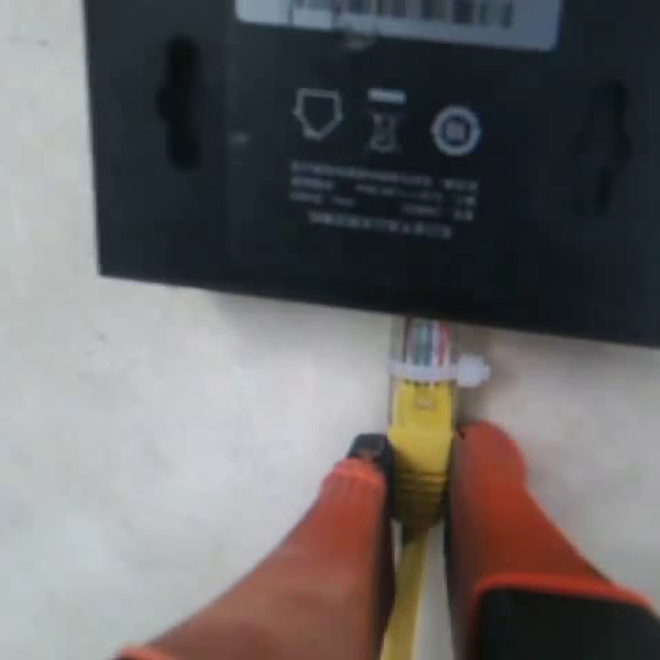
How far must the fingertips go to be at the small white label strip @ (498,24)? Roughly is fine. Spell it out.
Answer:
seventy-six millimetres
